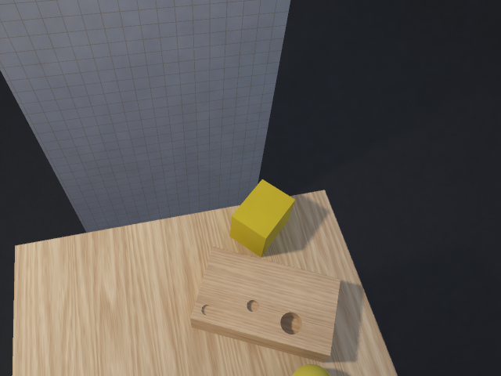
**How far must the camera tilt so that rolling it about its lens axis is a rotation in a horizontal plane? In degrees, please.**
32°

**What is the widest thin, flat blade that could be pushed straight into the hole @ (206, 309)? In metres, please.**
0.015 meters

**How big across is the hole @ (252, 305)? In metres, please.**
0.017 meters

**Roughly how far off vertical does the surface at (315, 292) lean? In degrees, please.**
90°

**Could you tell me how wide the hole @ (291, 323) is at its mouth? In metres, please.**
0.030 meters

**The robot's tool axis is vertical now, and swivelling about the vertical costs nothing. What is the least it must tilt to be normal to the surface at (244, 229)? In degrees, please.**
89°

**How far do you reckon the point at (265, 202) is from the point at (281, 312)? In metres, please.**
0.167 meters

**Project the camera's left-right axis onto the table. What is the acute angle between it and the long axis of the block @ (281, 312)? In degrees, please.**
14°

